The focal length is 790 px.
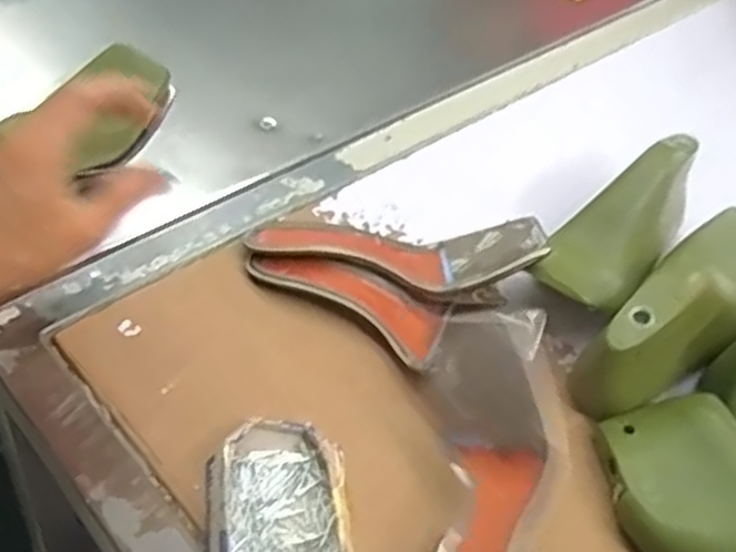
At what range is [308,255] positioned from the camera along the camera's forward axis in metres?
0.597

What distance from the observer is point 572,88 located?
2.782ft

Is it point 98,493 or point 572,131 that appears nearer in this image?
point 98,493

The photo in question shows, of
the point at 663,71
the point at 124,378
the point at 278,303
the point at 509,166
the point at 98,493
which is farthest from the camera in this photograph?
the point at 663,71

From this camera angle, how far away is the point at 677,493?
47.9 centimetres

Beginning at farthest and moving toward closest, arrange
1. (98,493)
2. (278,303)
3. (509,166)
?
(509,166) > (278,303) > (98,493)

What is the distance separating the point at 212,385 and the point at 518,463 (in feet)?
0.658

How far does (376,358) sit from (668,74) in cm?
53.0

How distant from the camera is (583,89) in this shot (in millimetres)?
848

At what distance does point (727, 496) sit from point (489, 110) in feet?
1.453

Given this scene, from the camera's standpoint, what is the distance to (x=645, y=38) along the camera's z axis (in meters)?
0.928

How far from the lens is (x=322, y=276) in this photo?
0.588 meters

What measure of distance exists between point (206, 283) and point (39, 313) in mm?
123

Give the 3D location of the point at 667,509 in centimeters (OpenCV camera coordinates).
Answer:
(17.1, 13.5, 47.9)

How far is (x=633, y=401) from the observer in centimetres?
54.9

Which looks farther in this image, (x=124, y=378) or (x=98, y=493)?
(x=124, y=378)

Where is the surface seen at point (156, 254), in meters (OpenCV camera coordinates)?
(-0.165, -0.017, 0.597)

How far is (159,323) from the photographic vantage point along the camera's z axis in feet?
1.806

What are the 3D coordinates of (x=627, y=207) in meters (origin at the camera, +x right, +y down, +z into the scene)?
(0.197, -0.053, 0.634)

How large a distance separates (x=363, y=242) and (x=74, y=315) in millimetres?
226

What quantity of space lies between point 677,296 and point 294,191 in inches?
12.13

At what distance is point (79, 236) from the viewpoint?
1.356 ft

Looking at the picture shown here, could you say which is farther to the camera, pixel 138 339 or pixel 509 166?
pixel 509 166
